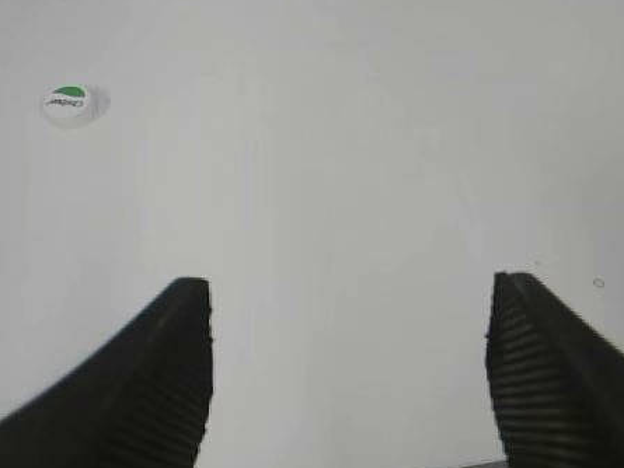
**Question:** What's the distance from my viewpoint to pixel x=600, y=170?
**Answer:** 42.2cm.

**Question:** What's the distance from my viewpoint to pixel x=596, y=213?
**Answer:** 40.5cm.

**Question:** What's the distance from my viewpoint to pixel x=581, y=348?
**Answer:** 9.0cm.

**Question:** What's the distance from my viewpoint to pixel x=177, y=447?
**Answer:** 10.3cm.

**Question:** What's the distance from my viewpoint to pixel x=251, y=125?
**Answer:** 44.9cm.

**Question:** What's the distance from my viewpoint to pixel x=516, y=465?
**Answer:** 10.8cm.

